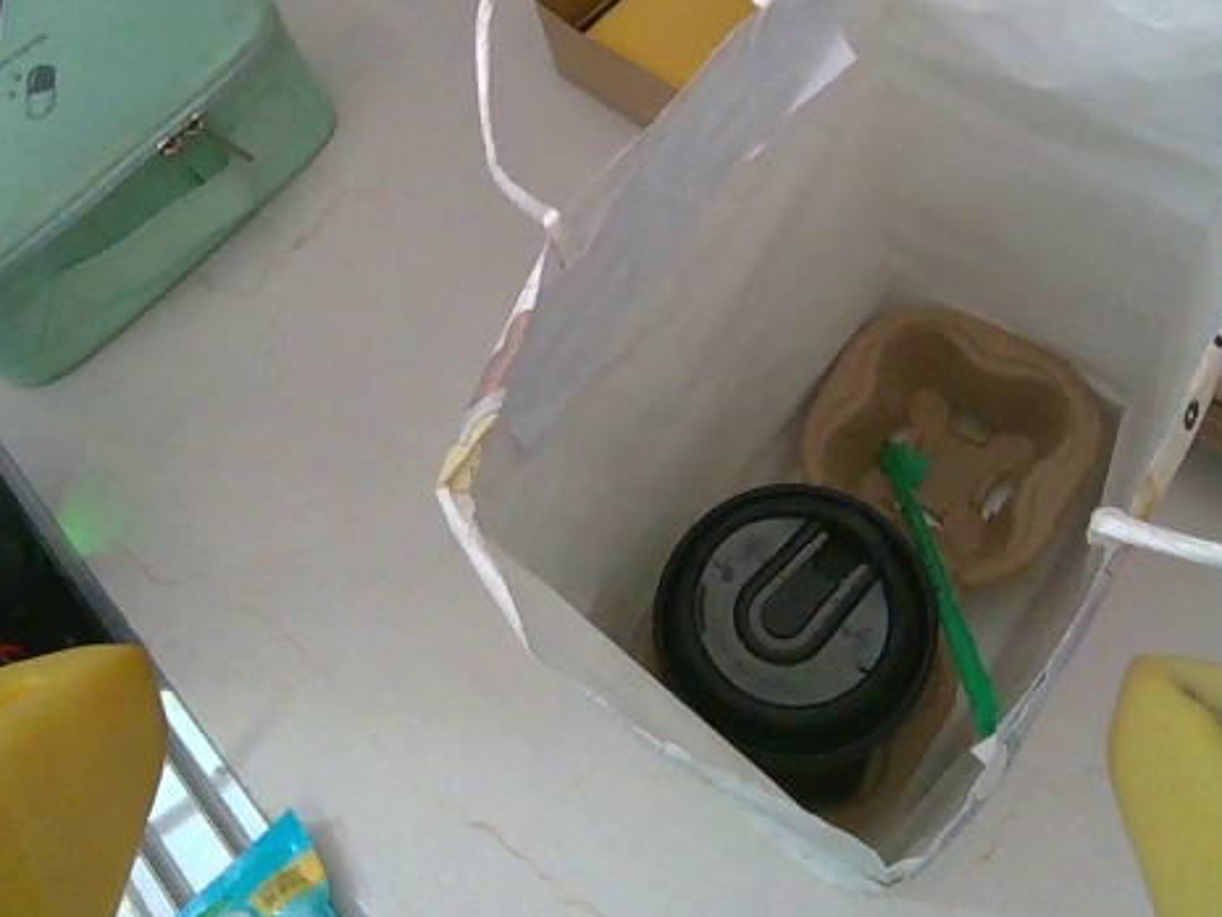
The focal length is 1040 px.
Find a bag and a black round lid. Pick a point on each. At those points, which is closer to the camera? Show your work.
Bag: at (151, 103), depth: about 54.9 cm
Black round lid: at (794, 597), depth: about 31.9 cm
Comparison: 31.9 < 54.9
Closer to the camera: black round lid
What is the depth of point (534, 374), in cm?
23.5
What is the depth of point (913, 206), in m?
0.39
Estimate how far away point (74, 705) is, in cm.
8.1
